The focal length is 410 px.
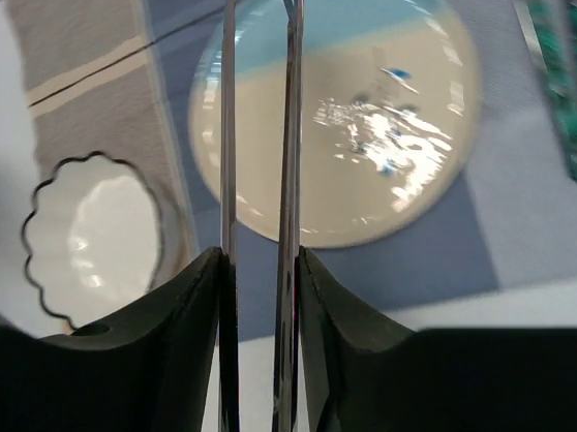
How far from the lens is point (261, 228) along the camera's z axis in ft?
0.991

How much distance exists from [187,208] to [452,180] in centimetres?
20.2

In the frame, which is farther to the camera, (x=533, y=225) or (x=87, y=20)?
(x=87, y=20)

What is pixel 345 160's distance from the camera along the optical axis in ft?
0.944

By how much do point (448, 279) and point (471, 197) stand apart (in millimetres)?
55

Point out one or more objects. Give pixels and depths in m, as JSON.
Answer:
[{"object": "blue-and-cream plate", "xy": [359, 133], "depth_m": 0.286}]

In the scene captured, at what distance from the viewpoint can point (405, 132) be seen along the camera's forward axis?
27.6 centimetres

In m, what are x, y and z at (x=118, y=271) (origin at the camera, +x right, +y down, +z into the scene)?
(-0.147, 0.048, 0.345)

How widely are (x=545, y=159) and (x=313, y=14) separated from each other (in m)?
0.189

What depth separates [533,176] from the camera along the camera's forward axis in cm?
25.6

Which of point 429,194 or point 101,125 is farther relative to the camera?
point 101,125

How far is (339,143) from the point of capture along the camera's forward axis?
11.42 inches

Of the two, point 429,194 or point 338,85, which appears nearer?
point 429,194

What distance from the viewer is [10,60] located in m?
0.411

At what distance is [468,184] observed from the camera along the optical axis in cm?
26.6

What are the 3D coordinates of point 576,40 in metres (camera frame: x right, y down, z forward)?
(0.176, -0.107, 0.248)

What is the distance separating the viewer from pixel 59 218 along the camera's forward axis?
350 mm
